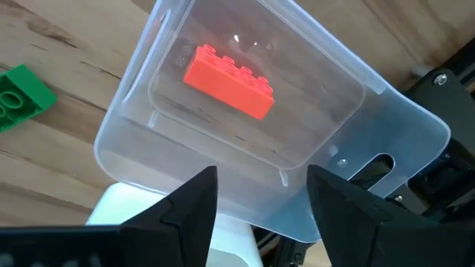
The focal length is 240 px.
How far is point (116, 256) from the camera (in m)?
0.037
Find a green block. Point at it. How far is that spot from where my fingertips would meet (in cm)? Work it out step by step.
Where the fingertips would meet: at (265, 175), depth ≈ 10.9 cm
Green block: at (27, 97), depth ≈ 17.4 cm
Ahead = object depth - fingertip depth = 17.4 - 10.9 = 6.5 cm
Right of the fingertips ≈ -16.8 cm
Down from the fingertips ≈ -4.5 cm
Straight-line distance = sqrt(ahead^2 + right^2 + down^2) = sqrt(6.5^2 + (-16.8)^2 + (-4.5)^2) = 18.6 cm
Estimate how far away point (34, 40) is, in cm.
17.0
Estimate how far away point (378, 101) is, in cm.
22.6
